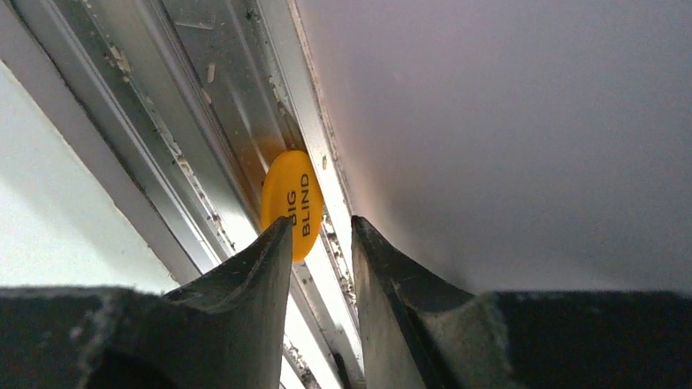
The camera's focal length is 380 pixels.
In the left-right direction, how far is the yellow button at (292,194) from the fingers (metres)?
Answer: left by 0.011 m
